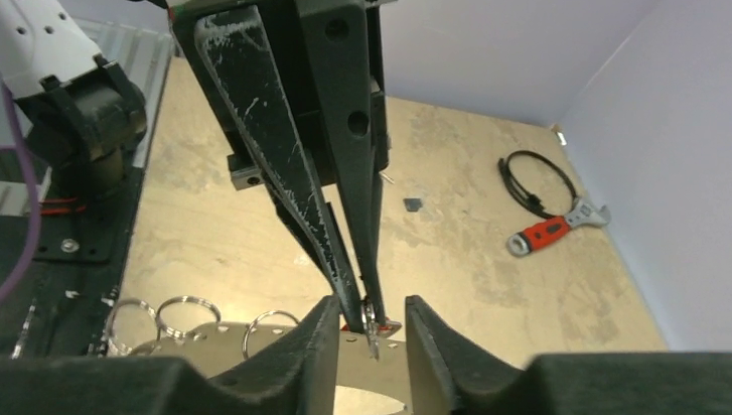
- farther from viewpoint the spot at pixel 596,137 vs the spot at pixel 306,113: spot at pixel 596,137
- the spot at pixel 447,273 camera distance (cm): 57
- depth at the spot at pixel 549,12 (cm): 71
